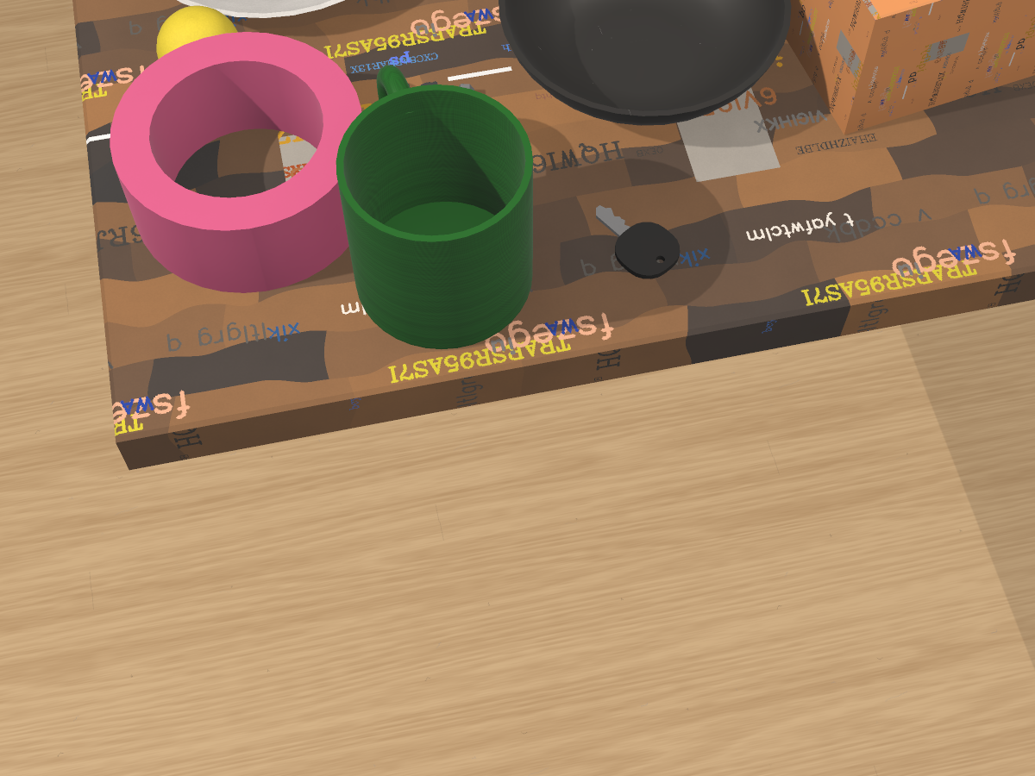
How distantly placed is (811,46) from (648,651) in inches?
36.47

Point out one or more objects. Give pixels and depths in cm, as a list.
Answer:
- key [641,246]: 71.5 cm

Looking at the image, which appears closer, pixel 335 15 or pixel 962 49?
pixel 962 49

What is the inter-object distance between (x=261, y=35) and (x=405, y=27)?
0.299 feet

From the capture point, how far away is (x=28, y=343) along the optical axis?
5.770 ft

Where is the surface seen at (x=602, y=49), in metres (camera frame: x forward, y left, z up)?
(0.772, -0.041, 0.165)

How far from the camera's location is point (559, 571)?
1.62m

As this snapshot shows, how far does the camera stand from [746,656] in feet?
5.16

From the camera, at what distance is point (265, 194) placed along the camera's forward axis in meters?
0.68

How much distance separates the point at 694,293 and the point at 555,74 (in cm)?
13.3

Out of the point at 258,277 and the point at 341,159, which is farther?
the point at 258,277

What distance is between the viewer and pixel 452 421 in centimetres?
170.7

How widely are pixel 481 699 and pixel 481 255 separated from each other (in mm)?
983

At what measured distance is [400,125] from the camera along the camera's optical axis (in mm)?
674

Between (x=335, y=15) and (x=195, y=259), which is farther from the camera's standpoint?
(x=335, y=15)

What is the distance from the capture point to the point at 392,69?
680 millimetres

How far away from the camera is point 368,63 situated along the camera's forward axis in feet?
2.54

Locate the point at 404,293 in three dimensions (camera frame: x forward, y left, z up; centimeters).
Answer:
(65.8, 4.7, 3.9)
